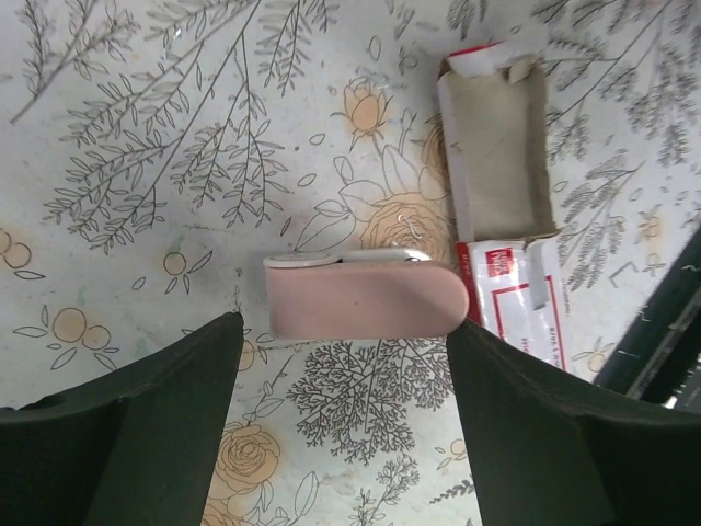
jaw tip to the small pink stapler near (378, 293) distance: 0.028 metres
